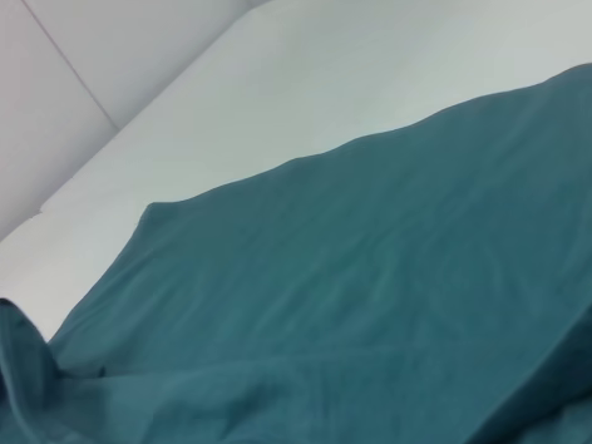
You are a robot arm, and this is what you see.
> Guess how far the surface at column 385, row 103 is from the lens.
About 67.4 cm.
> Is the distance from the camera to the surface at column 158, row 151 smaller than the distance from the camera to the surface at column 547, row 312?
No.
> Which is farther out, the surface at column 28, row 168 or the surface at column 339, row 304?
The surface at column 28, row 168.
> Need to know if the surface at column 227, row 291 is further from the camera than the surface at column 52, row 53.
No.
